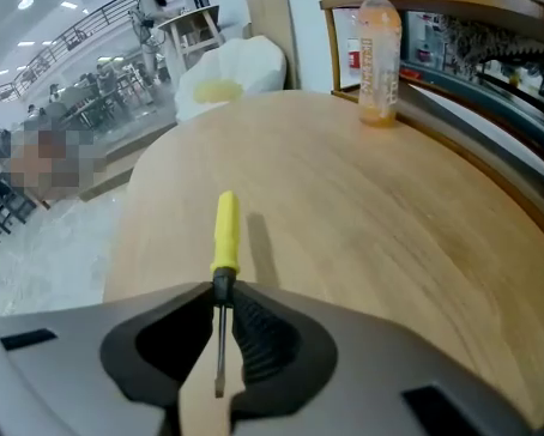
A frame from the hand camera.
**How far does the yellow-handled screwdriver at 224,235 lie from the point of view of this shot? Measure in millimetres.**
Approximately 127 millimetres.

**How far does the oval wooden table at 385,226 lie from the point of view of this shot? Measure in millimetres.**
Approximately 174 millimetres.

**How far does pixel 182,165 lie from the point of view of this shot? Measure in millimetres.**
Approximately 288 millimetres.

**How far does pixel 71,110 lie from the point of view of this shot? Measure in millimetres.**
Approximately 1315 millimetres.

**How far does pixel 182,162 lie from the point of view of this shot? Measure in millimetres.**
Approximately 296 millimetres.

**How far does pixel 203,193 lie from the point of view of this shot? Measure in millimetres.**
Approximately 234 millimetres.

